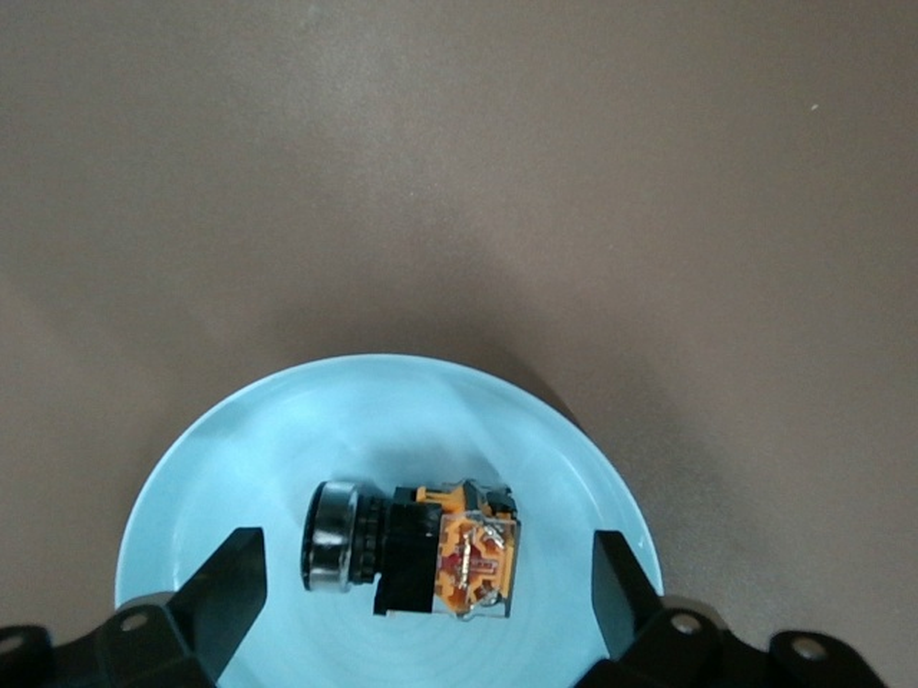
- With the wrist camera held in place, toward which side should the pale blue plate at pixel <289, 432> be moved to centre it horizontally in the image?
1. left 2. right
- 2
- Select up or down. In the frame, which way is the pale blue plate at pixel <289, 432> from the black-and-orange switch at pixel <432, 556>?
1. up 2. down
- 1
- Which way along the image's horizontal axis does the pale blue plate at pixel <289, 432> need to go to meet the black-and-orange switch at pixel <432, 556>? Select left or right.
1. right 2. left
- 1
